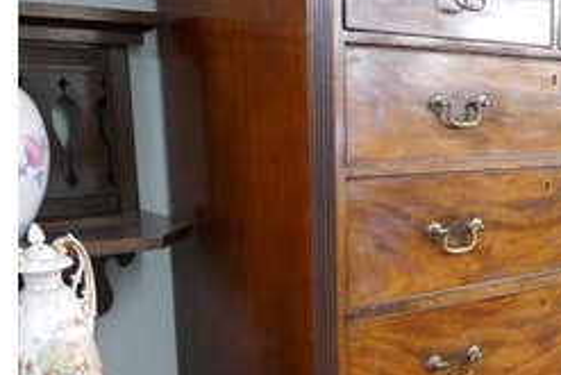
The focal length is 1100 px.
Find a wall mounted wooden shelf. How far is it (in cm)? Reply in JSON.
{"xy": [91, 130], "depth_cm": 200.1}
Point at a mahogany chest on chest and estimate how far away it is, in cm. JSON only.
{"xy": [421, 289], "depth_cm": 187.4}
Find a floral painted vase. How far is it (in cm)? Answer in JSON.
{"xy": [60, 367], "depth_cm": 158.9}
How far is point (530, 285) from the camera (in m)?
2.043
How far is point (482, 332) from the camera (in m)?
1.995
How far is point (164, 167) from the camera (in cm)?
213.2
